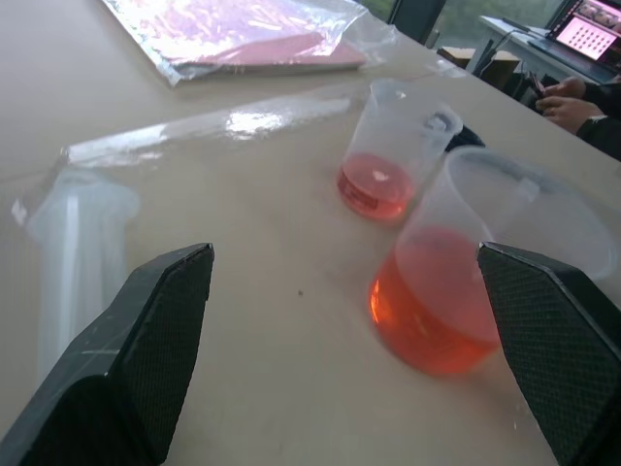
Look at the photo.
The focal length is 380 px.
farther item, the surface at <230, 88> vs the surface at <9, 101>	The surface at <230, 88>
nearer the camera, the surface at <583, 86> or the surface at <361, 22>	The surface at <361, 22>
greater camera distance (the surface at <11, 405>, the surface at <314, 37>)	The surface at <314, 37>
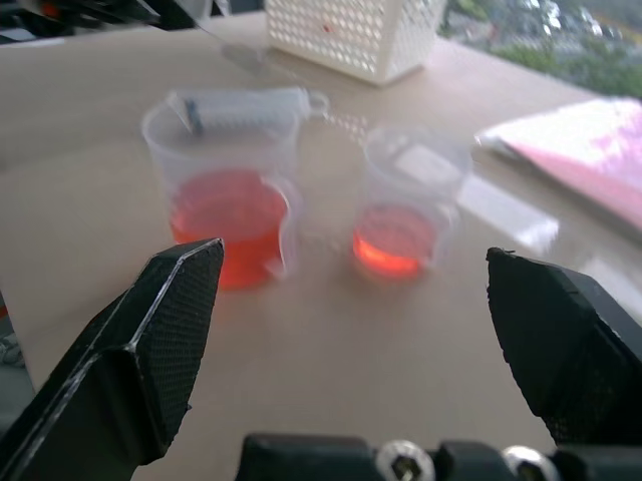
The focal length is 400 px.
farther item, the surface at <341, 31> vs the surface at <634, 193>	The surface at <341, 31>
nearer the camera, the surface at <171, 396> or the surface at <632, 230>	The surface at <171, 396>
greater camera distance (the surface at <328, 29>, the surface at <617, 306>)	The surface at <328, 29>
